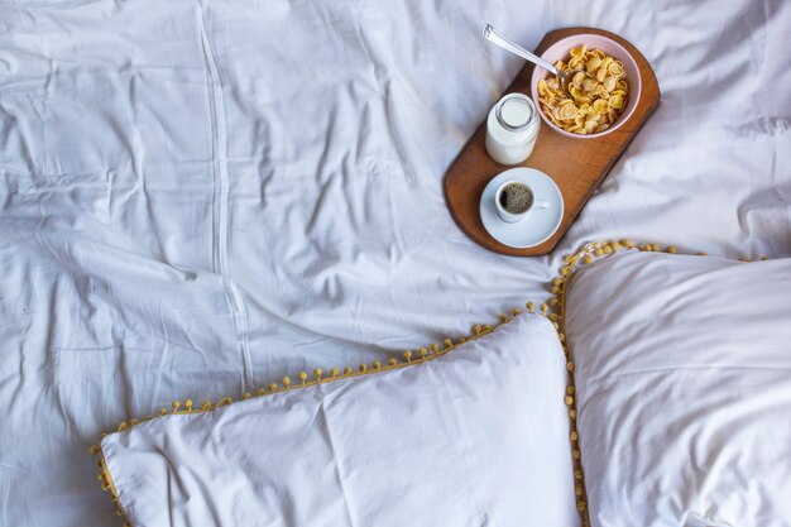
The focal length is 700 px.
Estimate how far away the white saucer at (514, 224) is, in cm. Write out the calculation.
Opposite edges: (479, 208), (564, 208)
Actual size parallel to the image plane: about 11.4 cm
Size in pixels = 564 - 479 = 85 px
Distance = focal length * actual size / size in pixels = 700 * 11.4 / 85 = 93.9 cm
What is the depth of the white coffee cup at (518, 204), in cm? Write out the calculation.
Opposite edges: (495, 202), (548, 202)
Actual size parallel to the image plane: about 7.1 cm
Size in pixels = 548 - 495 = 53 px
Distance = focal length * actual size / size in pixels = 700 * 7.1 / 53 = 93.8 cm
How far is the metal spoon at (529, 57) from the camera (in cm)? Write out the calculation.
Opposite edges: (482, 33), (571, 79)
Actual size parallel to the image plane: about 13.4 cm
Size in pixels = sqrt((571 - 482)^2 + (79 - 33)^2) = 100 px
Distance = focal length * actual size / size in pixels = 700 * 13.4 / 100 = 93.8 cm
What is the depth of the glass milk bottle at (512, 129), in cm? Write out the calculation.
Opposite edges: (511, 93), (511, 166)
Actual size parallel to the image plane: about 9.6 cm
Size in pixels = 166 - 93 = 73 px
Distance = focal length * actual size / size in pixels = 700 * 9.6 / 73 = 92.1 cm
